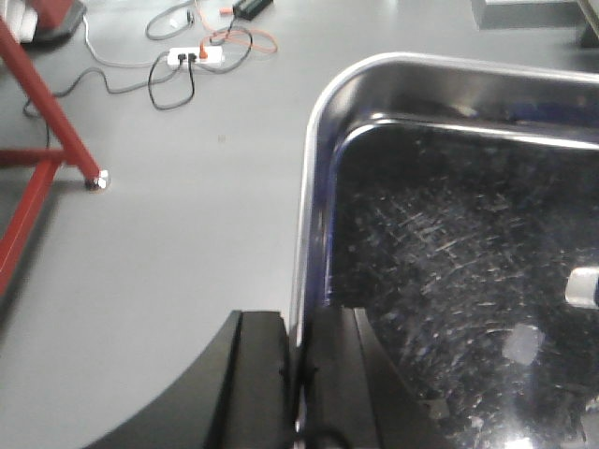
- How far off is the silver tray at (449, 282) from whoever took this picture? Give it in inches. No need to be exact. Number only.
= 8
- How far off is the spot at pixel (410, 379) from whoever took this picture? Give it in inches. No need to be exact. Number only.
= 7
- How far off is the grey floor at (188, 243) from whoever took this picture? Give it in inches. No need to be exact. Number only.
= 52
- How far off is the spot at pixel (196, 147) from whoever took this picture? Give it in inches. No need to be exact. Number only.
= 62
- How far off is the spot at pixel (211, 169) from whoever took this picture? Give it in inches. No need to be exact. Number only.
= 60
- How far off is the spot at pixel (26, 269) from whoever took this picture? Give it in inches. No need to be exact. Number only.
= 53
